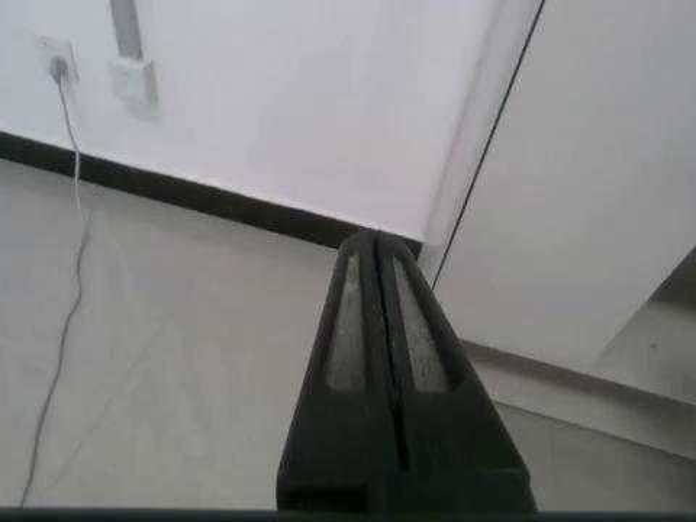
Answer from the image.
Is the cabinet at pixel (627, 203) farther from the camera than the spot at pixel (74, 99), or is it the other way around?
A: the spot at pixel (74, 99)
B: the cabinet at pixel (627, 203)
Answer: A
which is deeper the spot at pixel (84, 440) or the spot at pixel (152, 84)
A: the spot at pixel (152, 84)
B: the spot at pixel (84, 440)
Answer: A
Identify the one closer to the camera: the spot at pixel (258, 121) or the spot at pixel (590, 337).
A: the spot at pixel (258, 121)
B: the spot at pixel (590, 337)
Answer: B
